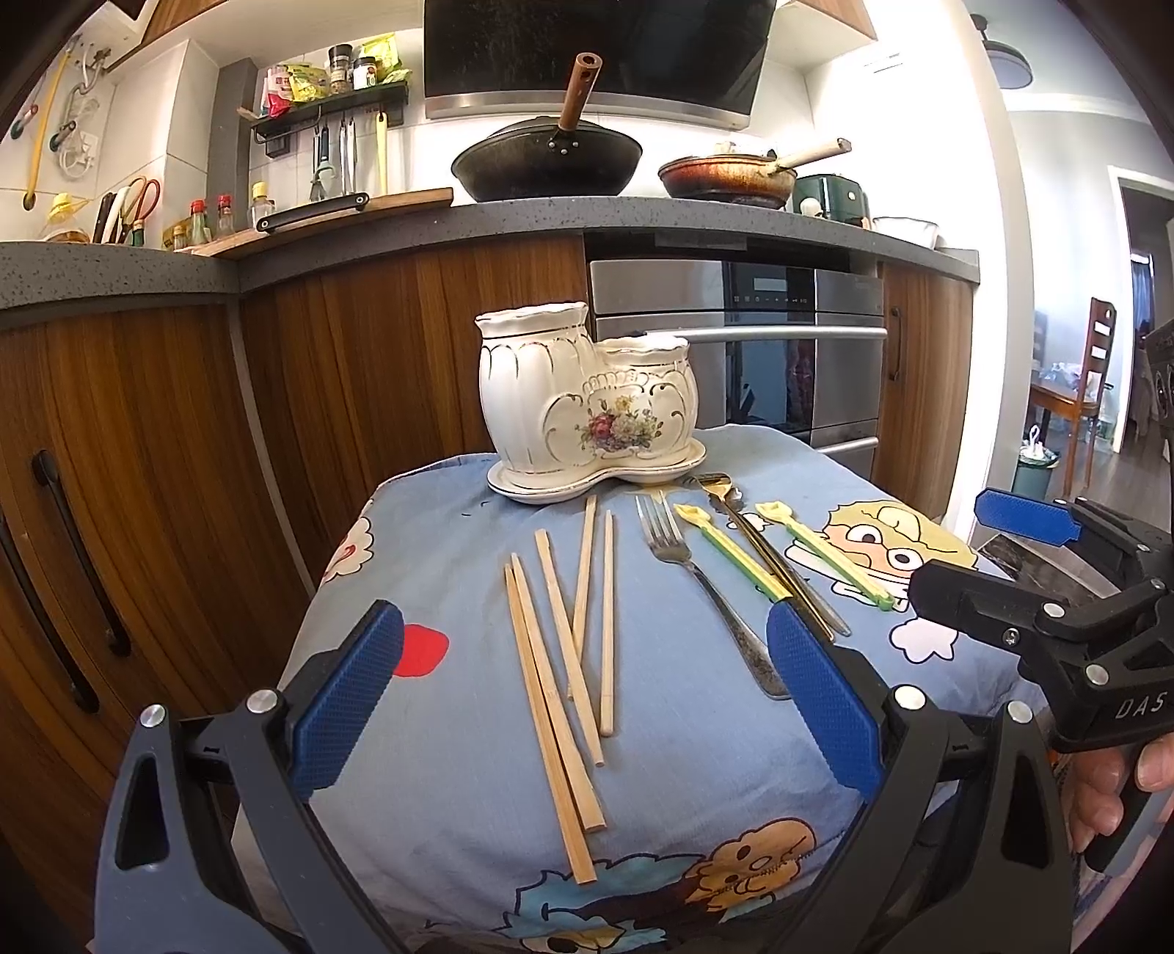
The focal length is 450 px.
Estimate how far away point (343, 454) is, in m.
0.537
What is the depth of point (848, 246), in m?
0.591
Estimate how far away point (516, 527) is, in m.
0.321
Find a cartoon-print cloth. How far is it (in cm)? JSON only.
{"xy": [723, 803], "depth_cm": 12.3}
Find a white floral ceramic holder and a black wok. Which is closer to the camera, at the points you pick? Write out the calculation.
White floral ceramic holder: at (577, 412), depth ≈ 31.8 cm
Black wok: at (540, 157), depth ≈ 59.0 cm
Compare the depths: 31.8 < 59.0
Closer to the camera: white floral ceramic holder
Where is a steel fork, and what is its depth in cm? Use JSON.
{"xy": [658, 521], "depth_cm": 31.8}
